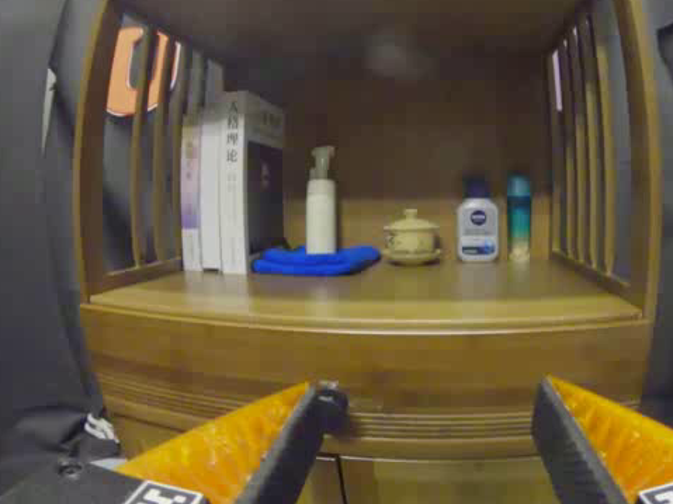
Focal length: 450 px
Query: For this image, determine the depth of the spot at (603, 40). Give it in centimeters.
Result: 36.5 centimetres
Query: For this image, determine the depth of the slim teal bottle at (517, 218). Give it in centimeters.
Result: 63.6 centimetres
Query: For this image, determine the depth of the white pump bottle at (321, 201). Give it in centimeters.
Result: 67.8 centimetres
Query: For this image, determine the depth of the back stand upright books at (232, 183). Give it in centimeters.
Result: 58.5 centimetres
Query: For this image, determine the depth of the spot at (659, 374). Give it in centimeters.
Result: 86.1 centimetres
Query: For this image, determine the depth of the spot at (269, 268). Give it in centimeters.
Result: 60.1 centimetres
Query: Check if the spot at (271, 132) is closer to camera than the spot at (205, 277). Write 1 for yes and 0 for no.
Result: 0
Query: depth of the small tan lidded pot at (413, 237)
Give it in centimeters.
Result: 62.5 centimetres
